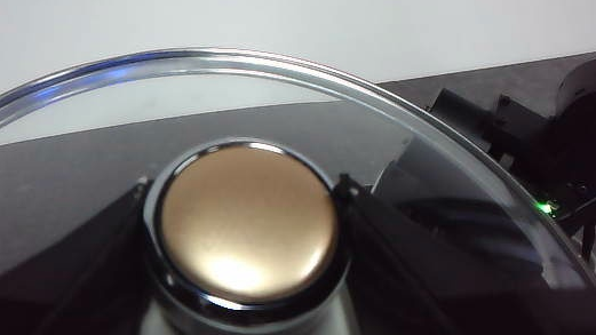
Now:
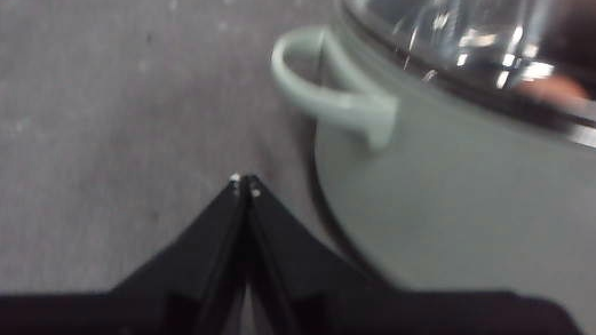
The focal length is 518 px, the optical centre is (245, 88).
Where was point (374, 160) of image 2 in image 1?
out of view
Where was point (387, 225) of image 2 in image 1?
out of view
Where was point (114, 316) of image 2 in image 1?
on the gripper
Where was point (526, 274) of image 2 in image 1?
out of view
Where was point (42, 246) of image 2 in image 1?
out of view
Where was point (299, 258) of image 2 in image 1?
on the gripper
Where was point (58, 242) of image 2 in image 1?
out of view
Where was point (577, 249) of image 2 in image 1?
out of view
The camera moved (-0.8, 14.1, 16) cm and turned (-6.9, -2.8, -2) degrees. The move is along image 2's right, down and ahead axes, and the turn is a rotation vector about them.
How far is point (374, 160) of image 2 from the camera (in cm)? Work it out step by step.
Same point in image 1: out of view, so can't triangulate
Estimated depth ≈ 23.3 cm
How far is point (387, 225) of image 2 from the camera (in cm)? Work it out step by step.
Same point in image 1: out of view, so can't triangulate
Estimated depth ≈ 23.8 cm
